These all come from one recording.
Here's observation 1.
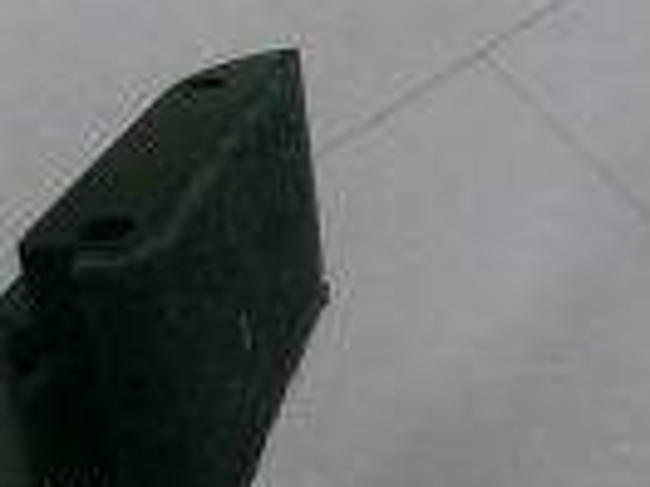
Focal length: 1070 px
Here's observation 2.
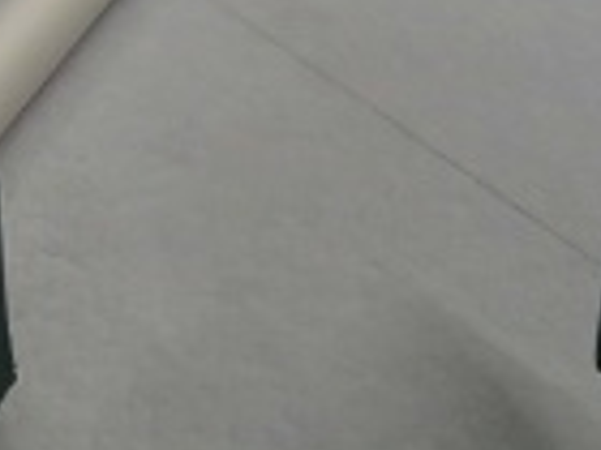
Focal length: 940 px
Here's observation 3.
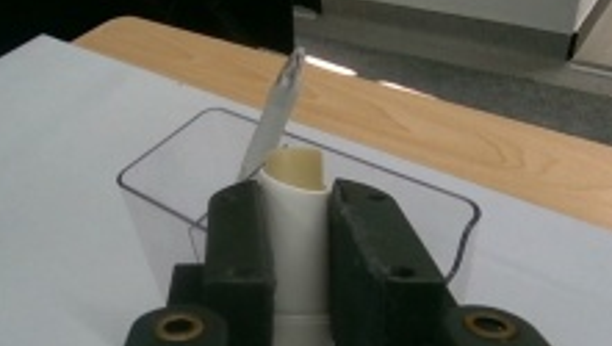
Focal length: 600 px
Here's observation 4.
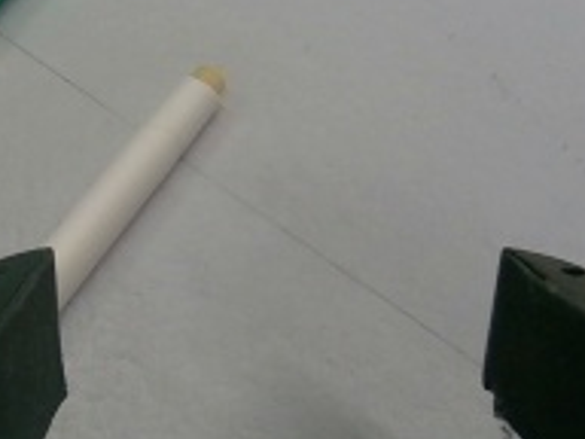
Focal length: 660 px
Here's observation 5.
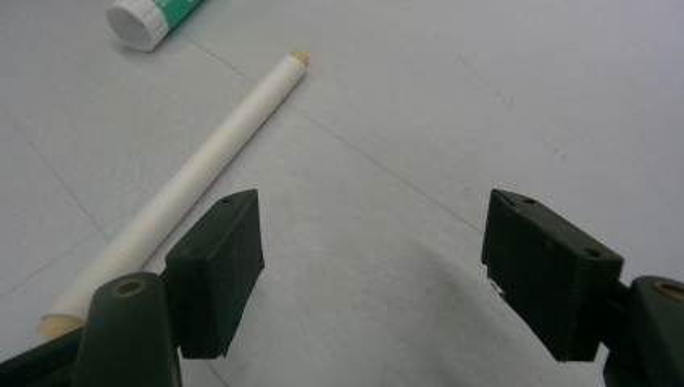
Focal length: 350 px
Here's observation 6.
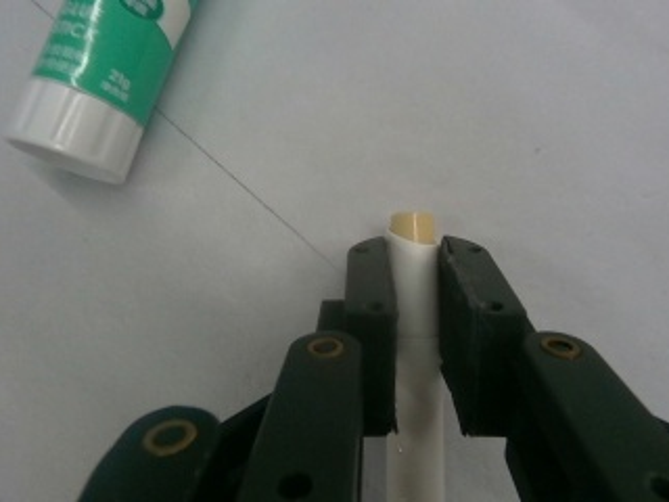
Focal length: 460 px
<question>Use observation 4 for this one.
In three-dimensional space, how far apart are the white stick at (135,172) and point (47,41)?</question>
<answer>7.6 centimetres</answer>
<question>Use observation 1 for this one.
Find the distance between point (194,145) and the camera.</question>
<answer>9.4 centimetres</answer>
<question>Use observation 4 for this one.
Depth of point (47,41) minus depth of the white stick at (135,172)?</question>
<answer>4.7 centimetres</answer>
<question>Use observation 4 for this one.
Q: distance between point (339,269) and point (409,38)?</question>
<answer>9.4 centimetres</answer>
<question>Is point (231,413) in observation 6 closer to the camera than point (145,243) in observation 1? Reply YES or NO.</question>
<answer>NO</answer>
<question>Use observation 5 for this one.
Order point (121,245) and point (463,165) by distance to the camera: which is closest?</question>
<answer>Point (121,245)</answer>
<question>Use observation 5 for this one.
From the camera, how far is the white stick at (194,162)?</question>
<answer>13.3 centimetres</answer>
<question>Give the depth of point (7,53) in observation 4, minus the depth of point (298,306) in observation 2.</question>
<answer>7.1 centimetres</answer>
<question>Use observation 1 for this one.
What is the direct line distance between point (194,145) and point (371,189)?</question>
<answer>7.6 centimetres</answer>
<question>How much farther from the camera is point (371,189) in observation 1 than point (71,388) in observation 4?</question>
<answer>3.5 centimetres</answer>
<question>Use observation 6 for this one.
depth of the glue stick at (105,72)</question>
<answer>10.4 centimetres</answer>
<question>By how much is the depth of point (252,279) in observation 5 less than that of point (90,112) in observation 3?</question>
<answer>37.8 centimetres</answer>
